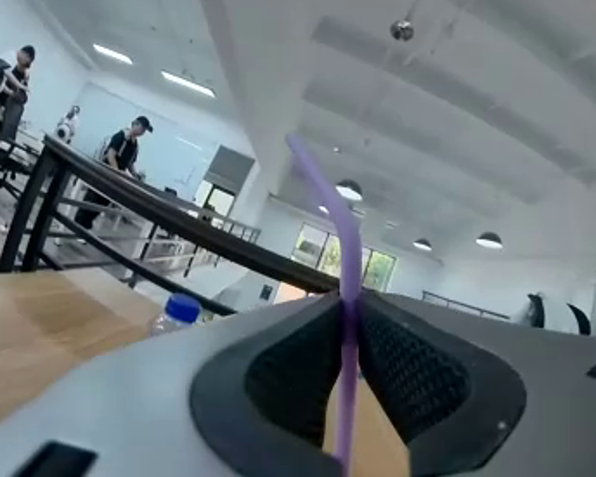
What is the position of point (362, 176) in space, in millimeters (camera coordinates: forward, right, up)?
(6216, 1594, 1519)

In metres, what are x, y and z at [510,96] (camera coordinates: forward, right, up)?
(2.457, 2.852, 1.807)

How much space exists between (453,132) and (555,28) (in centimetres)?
238.3

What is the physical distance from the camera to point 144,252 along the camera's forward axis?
7.160ft

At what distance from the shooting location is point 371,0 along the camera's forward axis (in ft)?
6.796

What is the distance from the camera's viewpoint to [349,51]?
9.797ft

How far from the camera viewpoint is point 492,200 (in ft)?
16.542

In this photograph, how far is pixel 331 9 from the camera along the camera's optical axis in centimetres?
242.1

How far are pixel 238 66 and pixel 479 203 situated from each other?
6095 mm

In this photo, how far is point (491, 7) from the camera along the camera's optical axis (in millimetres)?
1420

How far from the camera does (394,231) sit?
7125 millimetres

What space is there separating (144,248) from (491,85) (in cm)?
436.8

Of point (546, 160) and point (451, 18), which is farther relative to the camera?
point (546, 160)

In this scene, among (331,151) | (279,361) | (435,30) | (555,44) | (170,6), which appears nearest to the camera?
(279,361)

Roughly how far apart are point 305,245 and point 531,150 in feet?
17.630

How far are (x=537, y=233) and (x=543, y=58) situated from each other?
5046mm

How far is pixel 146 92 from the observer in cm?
502.8

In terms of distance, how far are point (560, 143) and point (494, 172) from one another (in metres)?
1.452

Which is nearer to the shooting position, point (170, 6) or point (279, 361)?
point (279, 361)

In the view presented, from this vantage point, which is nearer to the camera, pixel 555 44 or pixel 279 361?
pixel 279 361

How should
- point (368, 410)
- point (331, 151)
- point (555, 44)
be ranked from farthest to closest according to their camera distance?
point (331, 151) > point (555, 44) > point (368, 410)

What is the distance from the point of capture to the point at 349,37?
2.763 meters

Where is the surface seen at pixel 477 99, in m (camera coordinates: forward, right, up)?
(2.821, 2.546, 1.898)
